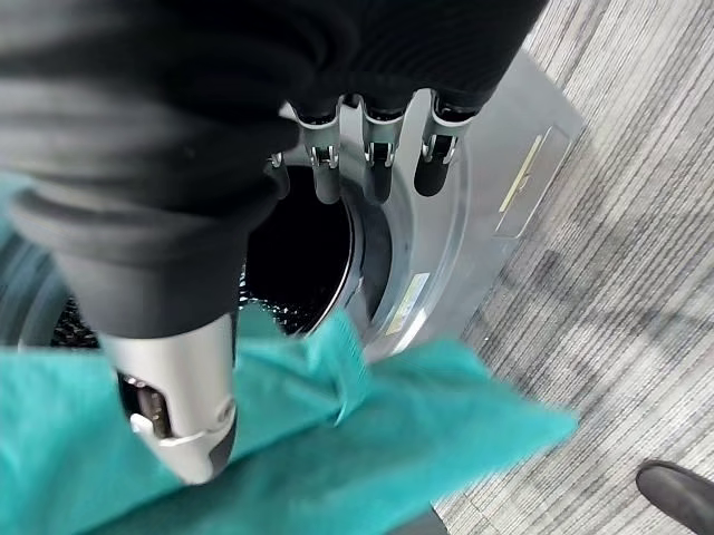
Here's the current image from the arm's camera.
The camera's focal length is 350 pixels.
How far from the camera would you say point (402,219) is? Round it. Tell me briefly.
Approximately 34 cm.
What's the straight distance from point (156,443) over to point (414,341)? Round it. Tell me briefly.
About 42 cm, straight-line.
Let me know the depth of point (343,210). Round it. Tell me briefly.
About 35 cm from the camera.
